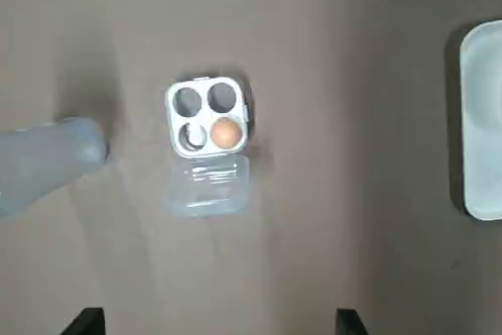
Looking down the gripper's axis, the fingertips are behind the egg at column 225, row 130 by 14.6 inches.
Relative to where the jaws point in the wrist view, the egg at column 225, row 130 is 3.1 inches up.
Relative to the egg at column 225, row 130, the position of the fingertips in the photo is lower.
